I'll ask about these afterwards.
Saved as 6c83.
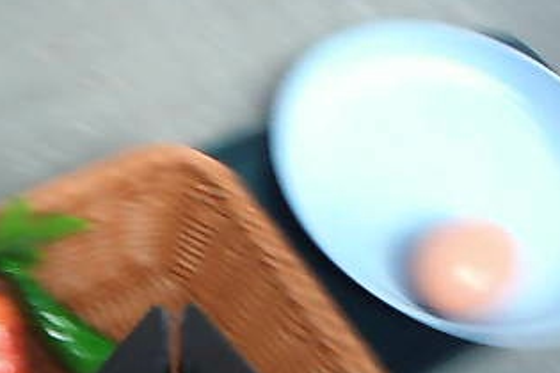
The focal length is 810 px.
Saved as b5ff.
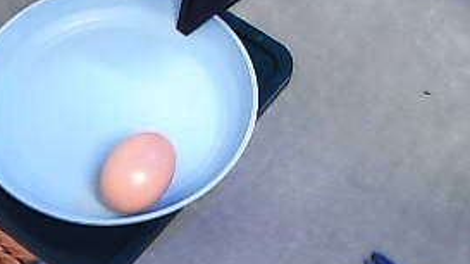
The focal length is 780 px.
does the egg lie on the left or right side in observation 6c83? Right
